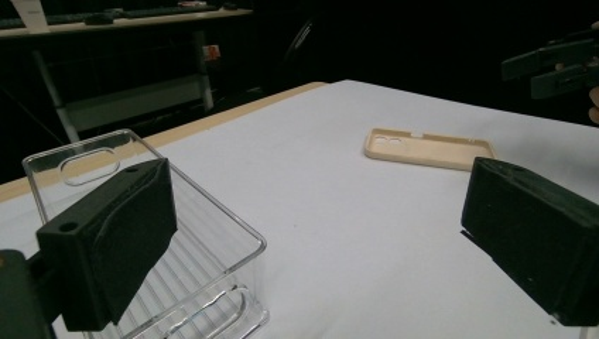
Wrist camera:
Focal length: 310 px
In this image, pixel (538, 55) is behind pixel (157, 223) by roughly 10.8 inches.
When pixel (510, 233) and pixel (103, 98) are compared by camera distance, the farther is pixel (103, 98).
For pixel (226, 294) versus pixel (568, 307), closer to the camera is pixel (568, 307).
